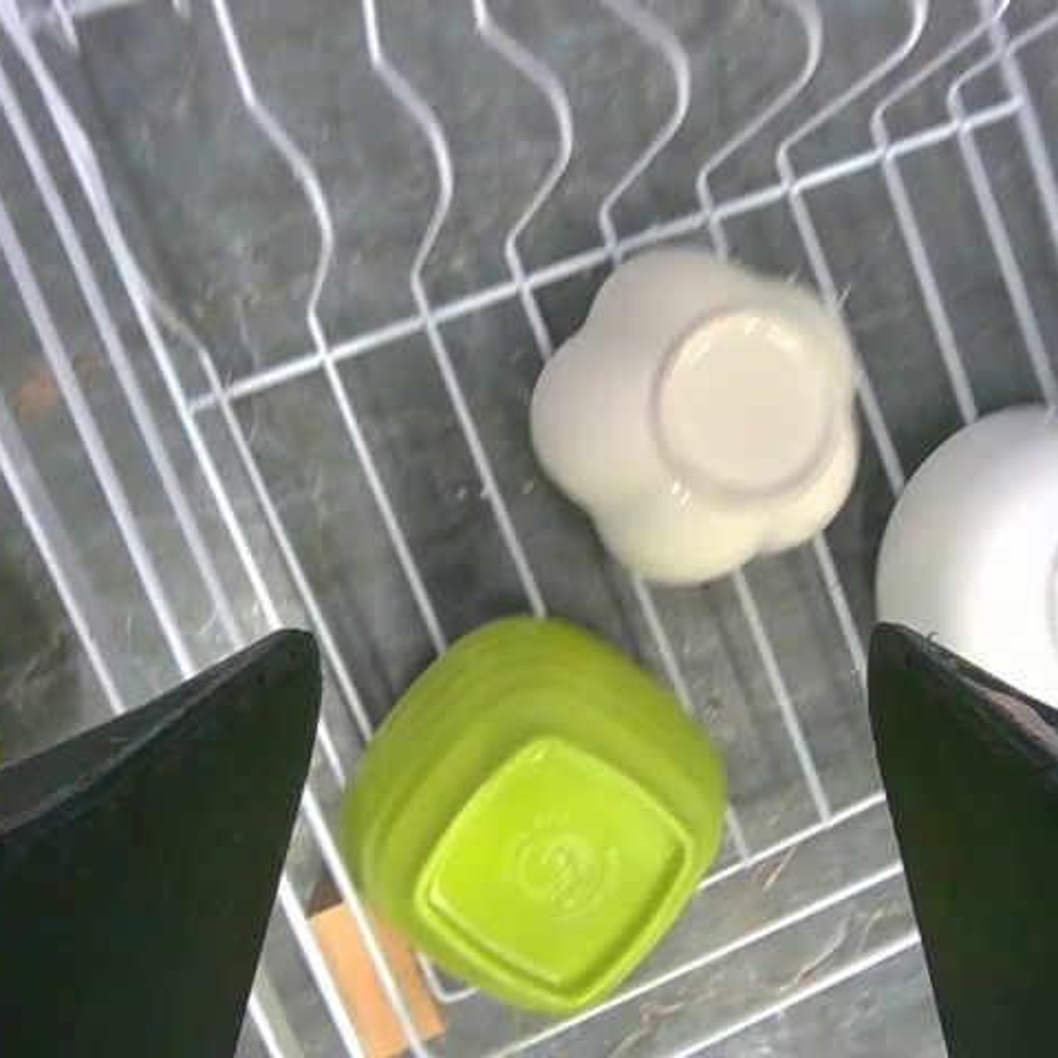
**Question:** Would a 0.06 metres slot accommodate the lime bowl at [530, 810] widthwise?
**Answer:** No

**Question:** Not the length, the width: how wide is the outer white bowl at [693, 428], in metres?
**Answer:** Around 0.085 metres

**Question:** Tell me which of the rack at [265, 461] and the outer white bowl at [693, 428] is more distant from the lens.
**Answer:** The rack

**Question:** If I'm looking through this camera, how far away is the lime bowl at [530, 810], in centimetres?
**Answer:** Around 23.7 centimetres

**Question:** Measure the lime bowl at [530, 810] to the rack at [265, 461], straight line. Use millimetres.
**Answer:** Around 136 millimetres

